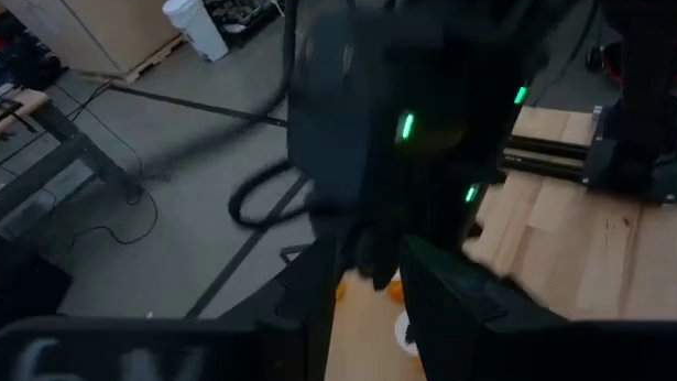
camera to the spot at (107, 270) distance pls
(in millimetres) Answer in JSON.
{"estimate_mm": 2123}
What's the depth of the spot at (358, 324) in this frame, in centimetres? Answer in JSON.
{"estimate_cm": 41.3}
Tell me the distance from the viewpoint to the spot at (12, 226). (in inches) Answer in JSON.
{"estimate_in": 96.3}
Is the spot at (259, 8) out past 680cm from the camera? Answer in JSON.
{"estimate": false}
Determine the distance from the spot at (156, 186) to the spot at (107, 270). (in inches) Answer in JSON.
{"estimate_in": 26.8}
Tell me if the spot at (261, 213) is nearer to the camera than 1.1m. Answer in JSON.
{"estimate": false}
